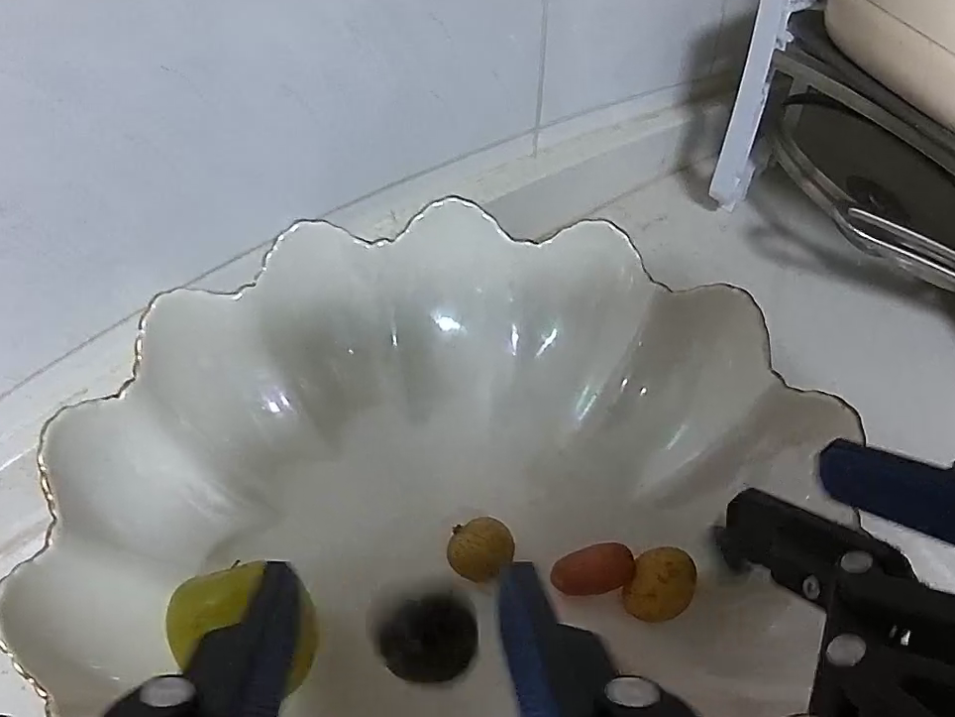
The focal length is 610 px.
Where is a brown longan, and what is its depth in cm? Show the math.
Position in the image: (480, 548)
Edge pixels: (454, 572), (503, 524)
Size in the image = sqrt((503 - 454)^2 + (572 - 524)^2) = 69 px
Actual size ≈ 2.4 cm
Depth = focal length * actual size / size in the image = 610 * 2.4 / 69 = 21.2 cm
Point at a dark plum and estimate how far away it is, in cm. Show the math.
Position in the image: (428, 640)
Edge pixels: (375, 644), (478, 634)
Size in the image = sqrt((478 - 375)^2 + (644 - 634)^2) = 103 px
Actual size ≈ 3.7 cm
Depth = focal length * actual size / size in the image = 610 * 3.7 / 103 = 21.9 cm
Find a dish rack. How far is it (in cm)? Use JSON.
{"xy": [746, 116], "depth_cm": 27.8}
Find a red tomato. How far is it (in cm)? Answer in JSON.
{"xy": [591, 568], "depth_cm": 19.9}
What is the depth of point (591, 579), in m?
0.199
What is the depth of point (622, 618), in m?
0.201
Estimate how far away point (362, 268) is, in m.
0.240
